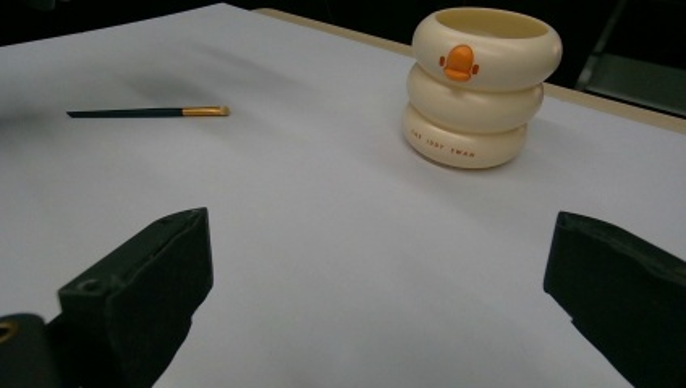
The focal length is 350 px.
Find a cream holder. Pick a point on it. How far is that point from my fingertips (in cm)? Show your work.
Where the fingertips would meet: pixel (370, 214), depth ~ 11.2 cm
Cream holder: pixel (468, 110), depth ~ 24.2 cm
Ahead = object depth - fingertip depth = 24.2 - 11.2 = 13.0 cm
Right of the fingertips ~ 7.8 cm
Down from the fingertips ~ -6.4 cm
Distance = sqrt(ahead**2 + right**2 + down**2) = sqrt(13.0**2 + 7.8**2 + (-6.4)**2) = 16.5 cm
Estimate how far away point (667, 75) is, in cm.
128.0
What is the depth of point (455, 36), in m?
0.23
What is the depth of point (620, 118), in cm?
34.7
